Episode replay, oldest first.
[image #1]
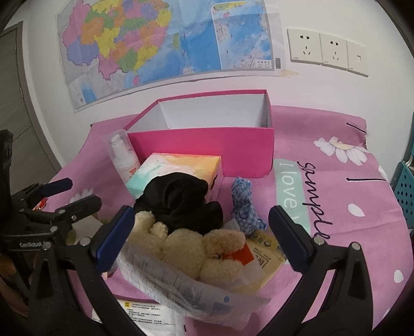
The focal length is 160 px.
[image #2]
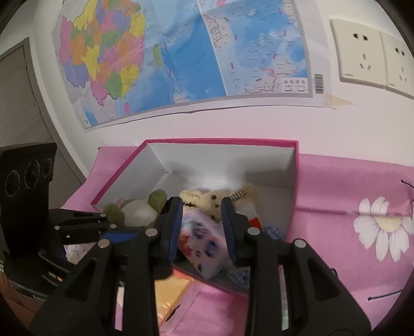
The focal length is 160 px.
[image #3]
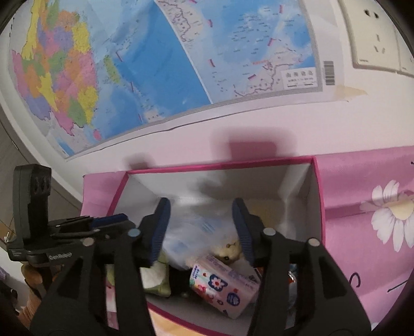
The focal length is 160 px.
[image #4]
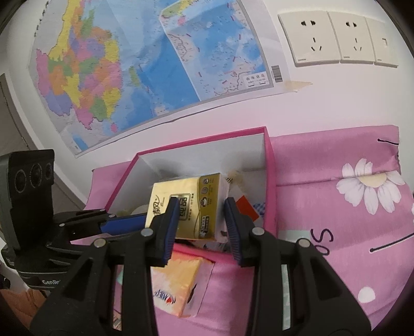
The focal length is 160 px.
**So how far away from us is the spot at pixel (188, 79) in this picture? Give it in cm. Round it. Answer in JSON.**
{"answer_cm": 25}

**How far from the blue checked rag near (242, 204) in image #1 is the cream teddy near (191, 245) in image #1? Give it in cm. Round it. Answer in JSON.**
{"answer_cm": 7}

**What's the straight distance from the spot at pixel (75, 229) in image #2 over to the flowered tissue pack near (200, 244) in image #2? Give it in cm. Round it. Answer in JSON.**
{"answer_cm": 13}

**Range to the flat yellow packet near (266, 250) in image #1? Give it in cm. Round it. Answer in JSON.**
{"answer_cm": 14}

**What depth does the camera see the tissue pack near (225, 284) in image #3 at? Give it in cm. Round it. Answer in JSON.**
{"answer_cm": 12}

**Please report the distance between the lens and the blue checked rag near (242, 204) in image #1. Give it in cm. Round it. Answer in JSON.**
{"answer_cm": 16}

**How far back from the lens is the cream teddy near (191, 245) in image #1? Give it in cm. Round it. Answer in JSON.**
{"answer_cm": 13}

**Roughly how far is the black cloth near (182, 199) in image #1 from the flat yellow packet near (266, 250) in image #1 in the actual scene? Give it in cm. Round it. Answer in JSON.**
{"answer_cm": 10}

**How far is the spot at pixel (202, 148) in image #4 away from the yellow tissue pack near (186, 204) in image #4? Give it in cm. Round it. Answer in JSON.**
{"answer_cm": 17}

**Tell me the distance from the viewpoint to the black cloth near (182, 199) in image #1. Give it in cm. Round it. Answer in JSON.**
{"answer_cm": 15}

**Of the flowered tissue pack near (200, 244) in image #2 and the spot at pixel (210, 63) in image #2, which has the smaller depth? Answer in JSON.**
{"answer": "flowered tissue pack near (200, 244) in image #2"}

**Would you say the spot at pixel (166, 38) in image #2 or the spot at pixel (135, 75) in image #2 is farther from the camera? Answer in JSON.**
{"answer": "spot at pixel (135, 75) in image #2"}

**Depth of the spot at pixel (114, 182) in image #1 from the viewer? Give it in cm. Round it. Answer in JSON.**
{"answer_cm": 31}

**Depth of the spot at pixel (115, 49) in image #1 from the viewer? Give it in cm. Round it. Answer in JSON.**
{"answer_cm": 38}

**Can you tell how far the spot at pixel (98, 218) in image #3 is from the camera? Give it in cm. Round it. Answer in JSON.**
{"answer_cm": 18}

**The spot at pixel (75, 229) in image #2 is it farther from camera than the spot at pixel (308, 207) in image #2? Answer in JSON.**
{"answer": false}

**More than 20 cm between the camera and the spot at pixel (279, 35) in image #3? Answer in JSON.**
{"answer": false}

